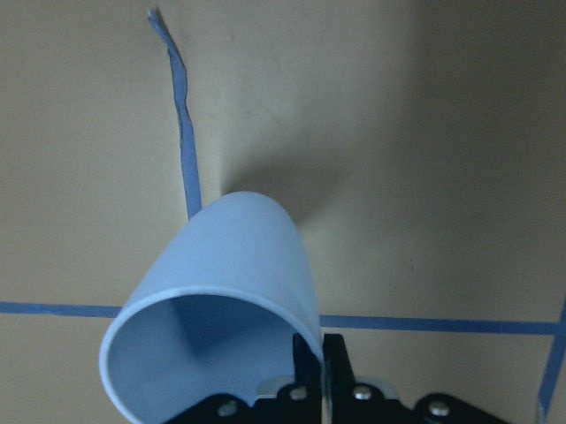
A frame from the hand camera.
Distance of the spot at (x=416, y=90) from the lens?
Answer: 9.5 in.
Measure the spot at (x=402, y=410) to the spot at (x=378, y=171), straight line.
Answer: 6.7 in.
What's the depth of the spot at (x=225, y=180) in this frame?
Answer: 10.6 in.
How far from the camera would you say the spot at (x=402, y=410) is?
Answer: 4.4 in.
